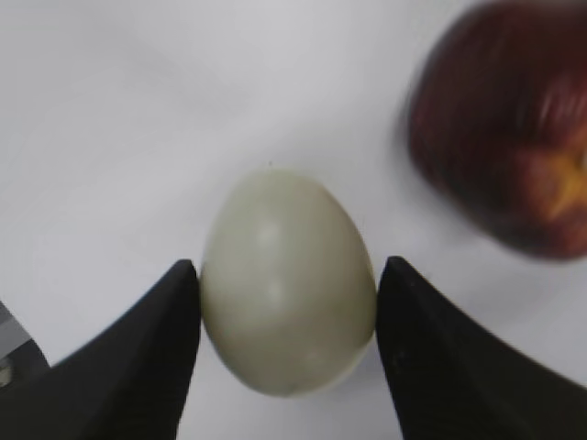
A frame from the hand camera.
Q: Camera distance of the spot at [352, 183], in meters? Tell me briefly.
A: Depth: 0.204 m.
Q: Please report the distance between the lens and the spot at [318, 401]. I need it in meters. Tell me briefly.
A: It's about 0.233 m away.
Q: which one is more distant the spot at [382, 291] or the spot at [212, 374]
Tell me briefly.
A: The spot at [212, 374], by depth.
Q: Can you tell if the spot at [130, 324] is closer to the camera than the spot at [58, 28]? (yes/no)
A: yes
